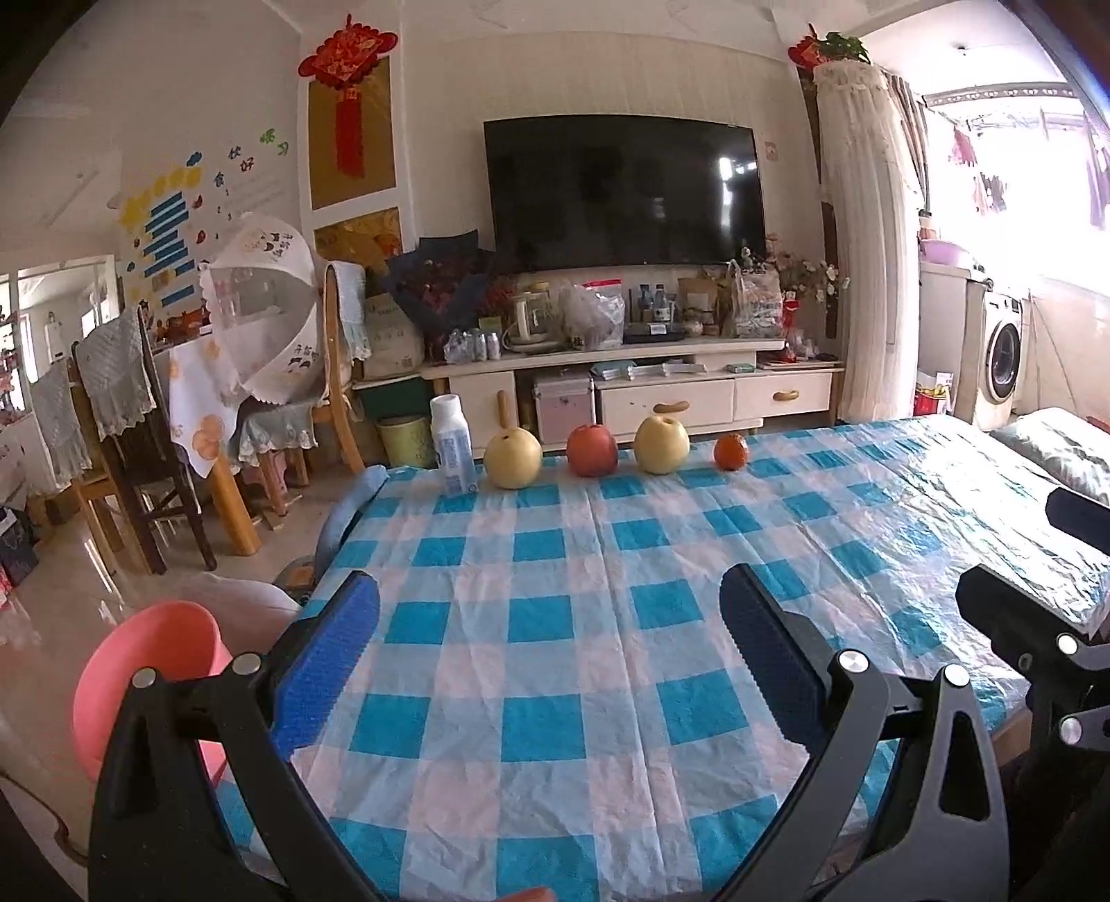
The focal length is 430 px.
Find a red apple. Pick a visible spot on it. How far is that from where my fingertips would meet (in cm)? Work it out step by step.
Where the fingertips would meet: pixel (547, 564), depth: about 13.1 cm
Red apple: pixel (591, 446), depth: about 57.4 cm
Ahead = object depth - fingertip depth = 57.4 - 13.1 = 44.3 cm
Right of the fingertips: about 5.8 cm
Down from the fingertips: about -4.4 cm
Distance = sqrt(ahead^2 + right^2 + down^2) = sqrt(44.3^2 + 5.8^2 + (-4.4)^2) = 44.9 cm
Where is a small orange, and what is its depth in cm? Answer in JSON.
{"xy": [730, 452], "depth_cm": 55.7}
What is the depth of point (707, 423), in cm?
162.4
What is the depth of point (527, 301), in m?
1.512
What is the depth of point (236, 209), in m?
1.421
